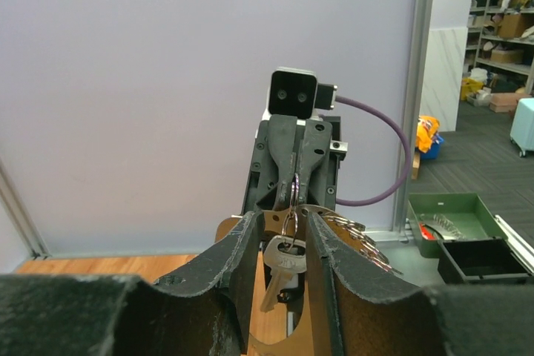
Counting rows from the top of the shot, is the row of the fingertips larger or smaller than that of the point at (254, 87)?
Larger.
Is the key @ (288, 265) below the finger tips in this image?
Yes.
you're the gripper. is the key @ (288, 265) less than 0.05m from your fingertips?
Yes.
